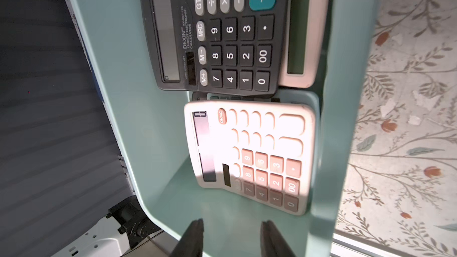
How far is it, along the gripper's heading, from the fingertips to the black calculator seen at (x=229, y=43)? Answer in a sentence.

The approach-axis offset between the TCP and the black calculator seen at (x=229, y=43) is 12.5 centimetres.

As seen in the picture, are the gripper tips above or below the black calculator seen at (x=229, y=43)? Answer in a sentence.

The gripper tips appear below the black calculator seen at (x=229, y=43) in the picture.

